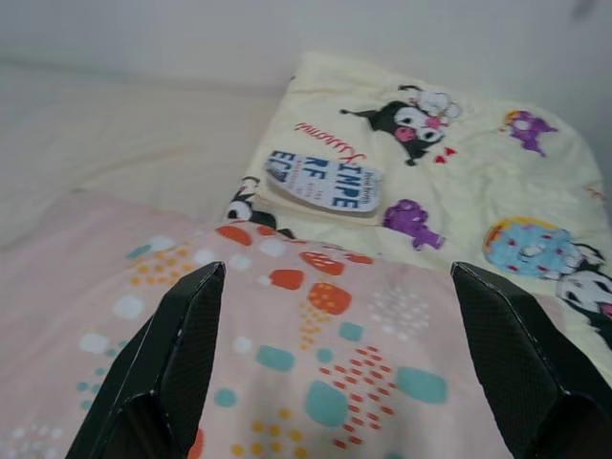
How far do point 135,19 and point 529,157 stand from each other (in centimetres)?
85.0

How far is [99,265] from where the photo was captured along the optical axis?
14.08 inches

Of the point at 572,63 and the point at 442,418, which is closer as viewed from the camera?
the point at 442,418

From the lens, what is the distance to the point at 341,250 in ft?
1.369

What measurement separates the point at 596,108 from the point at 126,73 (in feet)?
3.478

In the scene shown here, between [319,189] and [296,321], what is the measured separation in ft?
1.126

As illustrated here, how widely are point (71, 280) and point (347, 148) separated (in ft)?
1.642

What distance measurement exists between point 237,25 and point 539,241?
0.703 m

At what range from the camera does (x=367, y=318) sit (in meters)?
0.316

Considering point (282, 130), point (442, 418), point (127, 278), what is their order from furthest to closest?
point (282, 130) → point (127, 278) → point (442, 418)

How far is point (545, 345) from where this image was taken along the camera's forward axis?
7.5 cm

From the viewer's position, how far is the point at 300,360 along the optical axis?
28.7 centimetres

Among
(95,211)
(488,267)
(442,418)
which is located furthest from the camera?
(488,267)

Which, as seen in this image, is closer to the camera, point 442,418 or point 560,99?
point 442,418

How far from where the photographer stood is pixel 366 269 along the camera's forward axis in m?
0.370

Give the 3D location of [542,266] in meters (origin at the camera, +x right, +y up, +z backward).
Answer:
(0.347, -0.062, -0.567)

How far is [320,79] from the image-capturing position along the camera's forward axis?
821 mm

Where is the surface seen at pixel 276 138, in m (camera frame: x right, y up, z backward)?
(-0.055, 0.160, -0.724)

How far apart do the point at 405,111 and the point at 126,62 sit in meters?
0.633

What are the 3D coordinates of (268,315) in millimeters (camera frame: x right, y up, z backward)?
(-31, -73, -313)

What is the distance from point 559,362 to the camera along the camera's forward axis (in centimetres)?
7.1

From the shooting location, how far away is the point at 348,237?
1.881 ft
